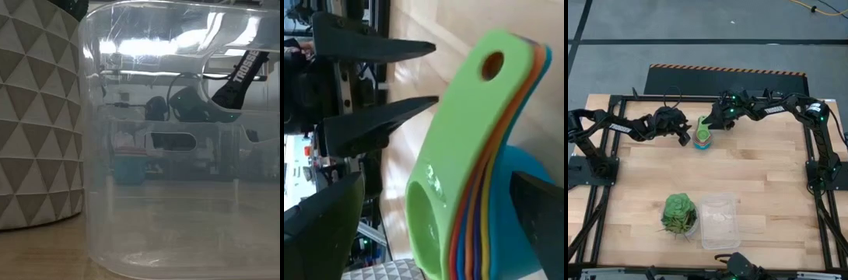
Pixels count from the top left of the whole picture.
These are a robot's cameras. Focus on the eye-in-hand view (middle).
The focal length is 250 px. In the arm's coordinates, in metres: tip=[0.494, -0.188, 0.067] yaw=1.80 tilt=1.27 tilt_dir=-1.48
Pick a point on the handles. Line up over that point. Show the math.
Handles: at (500, 85)
Where the gripper would land: (441, 182)
Error right in the image ~ 0.027 m
Error up in the image ~ 0.042 m
Image right, in the arm's axes = (cos(yaw), sin(yaw)) = (cos(1.80), sin(1.80)) = (-0.227, 0.974)
Image up, in the arm's axes = (-sin(yaw), cos(yaw)) = (-0.974, -0.227)
Move = error right * image right + error up * image up = 0.027 * (-0.227, 0.974) + 0.042 * (-0.974, -0.227) = (-0.047, 0.017) m
Goal = tip + move = (0.494, -0.188) + (-0.047, 0.017) = (0.447, -0.171) m
Distance to move = sqrt((-0.047)**2 + 0.017**2) = 0.050 m
Lined up to begin with (within 0.02 m)? 0.050 >= 0.02, so no
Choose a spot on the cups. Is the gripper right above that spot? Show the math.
Cups: at (481, 155)
Where the gripper would land: (441, 182)
Error right in the image ~ 0.026 m
Error up in the image ~ 0.019 m
Image right, in the arm's axes = (cos(yaw), sin(yaw)) = (cos(1.80), sin(1.80)) = (-0.227, 0.974)
Image up, in the arm's axes = (-sin(yaw), cos(yaw)) = (-0.974, -0.227)
Move = error right * image right + error up * image up = 0.026 * (-0.227, 0.974) + 0.019 * (-0.974, -0.227) = (-0.024, 0.021) m
Goal = tip + move = (0.494, -0.188) + (-0.024, 0.021) = (0.470, -0.167) m
Distance to move = sqrt((-0.024)**2 + 0.021**2) = 0.032 m
Lined up (within 0.02 m)? 0.032 >= 0.02, so no
